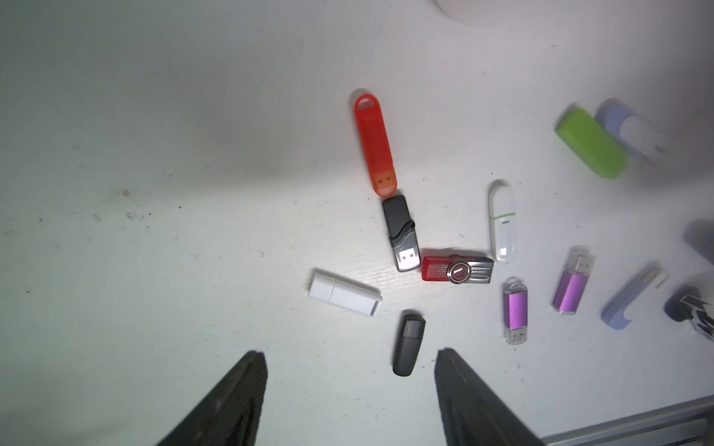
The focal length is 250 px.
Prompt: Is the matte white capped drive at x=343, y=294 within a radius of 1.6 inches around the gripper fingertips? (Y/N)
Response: N

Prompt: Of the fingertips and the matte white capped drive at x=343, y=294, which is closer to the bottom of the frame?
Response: the fingertips

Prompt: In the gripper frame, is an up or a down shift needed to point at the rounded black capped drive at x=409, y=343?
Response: down

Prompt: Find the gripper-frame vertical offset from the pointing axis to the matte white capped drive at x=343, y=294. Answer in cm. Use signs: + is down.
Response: 4.6

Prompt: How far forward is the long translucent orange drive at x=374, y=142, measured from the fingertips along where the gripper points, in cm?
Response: 10.7

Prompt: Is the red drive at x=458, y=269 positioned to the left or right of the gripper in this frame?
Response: right

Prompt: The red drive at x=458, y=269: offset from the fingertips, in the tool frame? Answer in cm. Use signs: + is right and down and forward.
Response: (7.8, 2.8, 8.9)

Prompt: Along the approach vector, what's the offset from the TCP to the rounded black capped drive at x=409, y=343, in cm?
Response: 7.8

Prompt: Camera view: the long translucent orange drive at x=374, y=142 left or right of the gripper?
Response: right

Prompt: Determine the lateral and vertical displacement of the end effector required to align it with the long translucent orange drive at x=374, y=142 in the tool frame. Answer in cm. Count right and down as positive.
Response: (1.3, -5.6)

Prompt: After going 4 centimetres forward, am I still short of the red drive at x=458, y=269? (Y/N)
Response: Y

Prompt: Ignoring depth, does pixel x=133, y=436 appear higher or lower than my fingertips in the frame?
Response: lower

